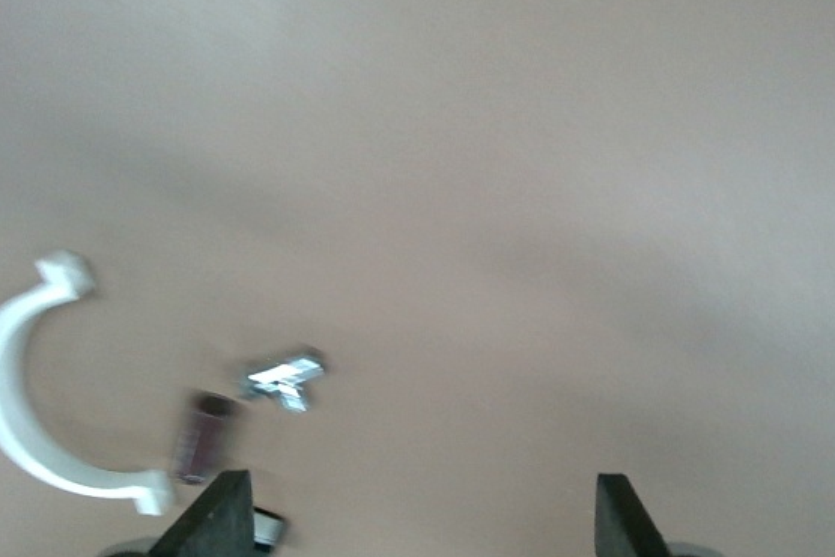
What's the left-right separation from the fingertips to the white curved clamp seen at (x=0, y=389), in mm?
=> Something like 318 millimeters to the left.
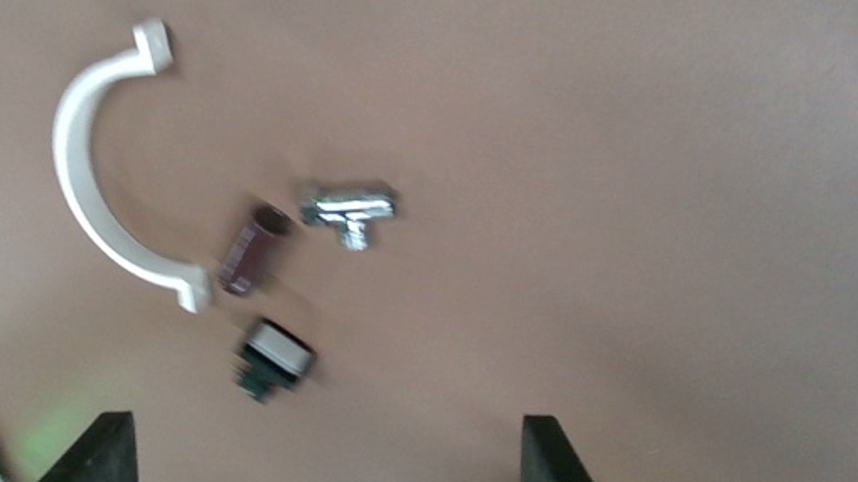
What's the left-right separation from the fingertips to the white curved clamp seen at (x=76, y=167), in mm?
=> Something like 197 millimeters to the left.
